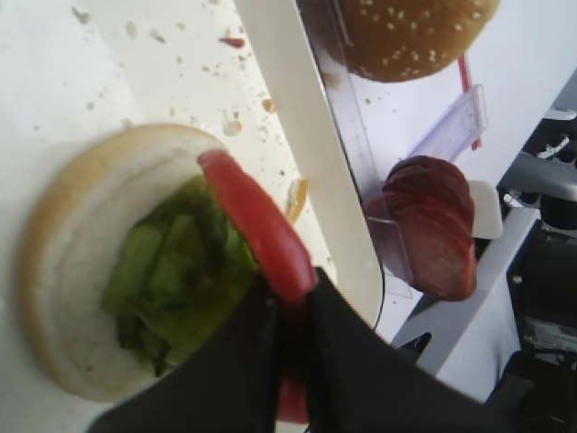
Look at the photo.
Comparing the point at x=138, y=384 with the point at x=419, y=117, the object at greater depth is the point at x=419, y=117.
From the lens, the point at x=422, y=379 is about three inches away.
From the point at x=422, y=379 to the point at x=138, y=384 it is four inches.
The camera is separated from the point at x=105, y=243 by five inches.
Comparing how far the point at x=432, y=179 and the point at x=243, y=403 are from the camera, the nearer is the point at x=243, y=403.
